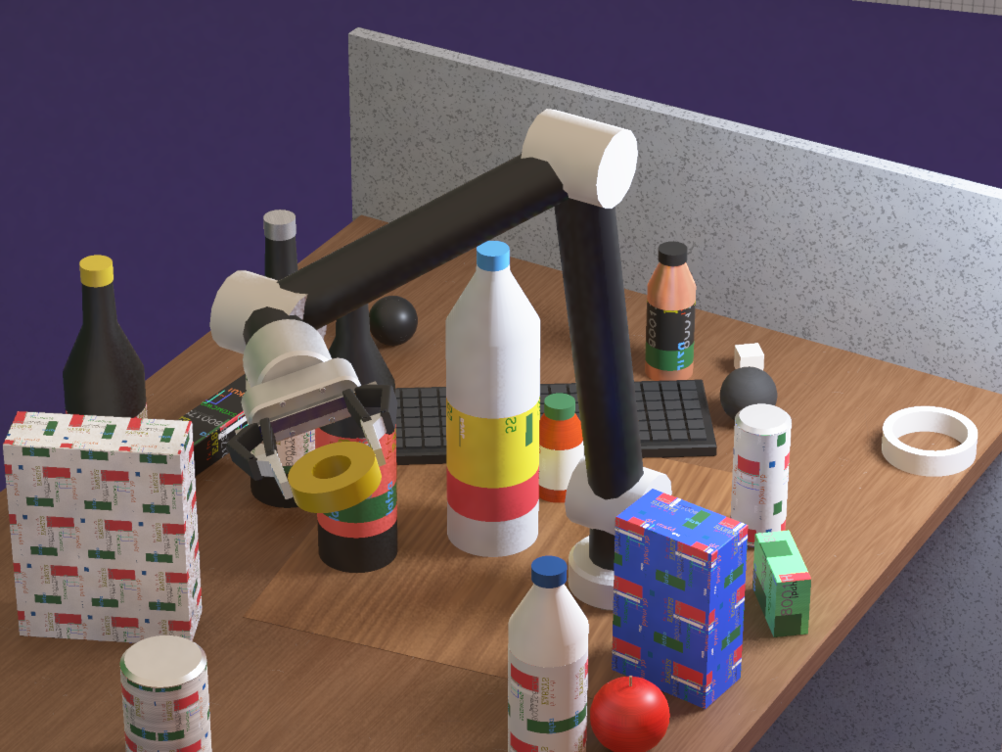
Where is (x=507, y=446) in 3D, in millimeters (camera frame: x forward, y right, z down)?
(3090, 6, 65)

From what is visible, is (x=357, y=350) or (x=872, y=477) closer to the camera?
(x=357, y=350)

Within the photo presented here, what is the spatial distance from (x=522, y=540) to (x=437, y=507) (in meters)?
0.112

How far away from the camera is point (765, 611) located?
3.062 metres

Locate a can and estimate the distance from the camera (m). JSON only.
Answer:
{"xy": [760, 469], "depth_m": 3.115}

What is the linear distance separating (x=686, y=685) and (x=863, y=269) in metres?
0.655

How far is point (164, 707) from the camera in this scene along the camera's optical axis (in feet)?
9.201

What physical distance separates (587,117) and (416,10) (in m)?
2.362

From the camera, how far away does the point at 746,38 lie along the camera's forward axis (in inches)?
226.13

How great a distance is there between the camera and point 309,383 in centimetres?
267.7

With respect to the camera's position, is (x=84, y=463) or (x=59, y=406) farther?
(x=59, y=406)

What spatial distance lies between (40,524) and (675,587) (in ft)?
1.885

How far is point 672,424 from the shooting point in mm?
3327

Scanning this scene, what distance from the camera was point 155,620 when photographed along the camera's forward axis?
9.888ft

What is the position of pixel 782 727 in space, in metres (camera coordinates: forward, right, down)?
(3.771, 0.321, 0.400)

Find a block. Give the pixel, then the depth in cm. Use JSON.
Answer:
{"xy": [749, 355], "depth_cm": 342.8}

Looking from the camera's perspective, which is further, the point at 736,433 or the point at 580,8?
the point at 580,8

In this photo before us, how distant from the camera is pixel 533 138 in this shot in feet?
9.132

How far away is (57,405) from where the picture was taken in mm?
4688
